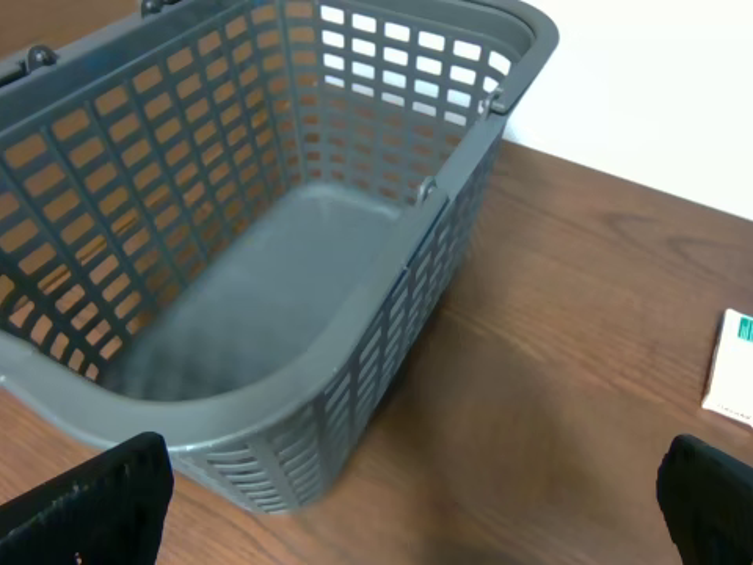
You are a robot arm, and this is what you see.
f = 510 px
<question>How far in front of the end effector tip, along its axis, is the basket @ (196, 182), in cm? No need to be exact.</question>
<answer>Looks like 40cm.</answer>
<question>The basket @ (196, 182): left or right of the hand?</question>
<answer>Pretty sure it's left.</answer>
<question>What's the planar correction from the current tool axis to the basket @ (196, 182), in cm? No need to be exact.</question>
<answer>You'd move 20cm left and 5cm down.</answer>
